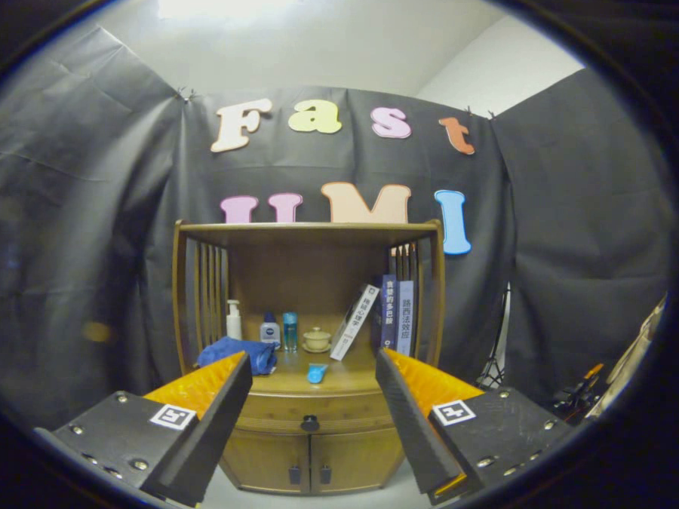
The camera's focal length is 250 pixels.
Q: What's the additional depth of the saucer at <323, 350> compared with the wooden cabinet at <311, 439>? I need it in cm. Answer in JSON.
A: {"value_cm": 28.2}
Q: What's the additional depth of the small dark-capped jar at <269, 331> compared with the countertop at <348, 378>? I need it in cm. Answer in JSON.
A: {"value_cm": 18.4}
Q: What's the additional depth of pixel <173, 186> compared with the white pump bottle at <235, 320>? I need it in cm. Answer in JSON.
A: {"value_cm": 12.9}
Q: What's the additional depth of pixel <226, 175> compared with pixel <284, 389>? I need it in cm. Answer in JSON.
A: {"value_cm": 39.7}
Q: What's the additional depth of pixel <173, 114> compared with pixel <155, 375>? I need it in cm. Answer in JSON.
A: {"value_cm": 12.6}
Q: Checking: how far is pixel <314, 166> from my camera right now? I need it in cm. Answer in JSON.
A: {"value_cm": 87.3}
